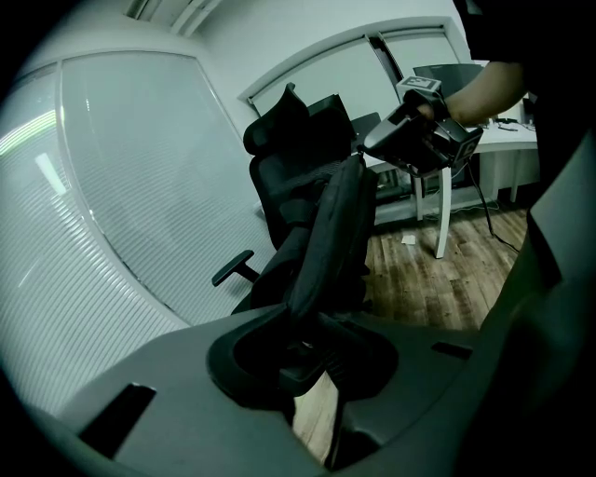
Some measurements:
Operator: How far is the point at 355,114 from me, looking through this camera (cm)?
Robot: 106.7
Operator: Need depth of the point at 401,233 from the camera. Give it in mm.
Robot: 1244
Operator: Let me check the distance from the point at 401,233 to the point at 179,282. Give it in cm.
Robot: 180.7
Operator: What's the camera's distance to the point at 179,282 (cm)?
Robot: 57.8
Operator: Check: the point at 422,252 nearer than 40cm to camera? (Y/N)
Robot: N
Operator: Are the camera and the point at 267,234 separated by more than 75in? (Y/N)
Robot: N
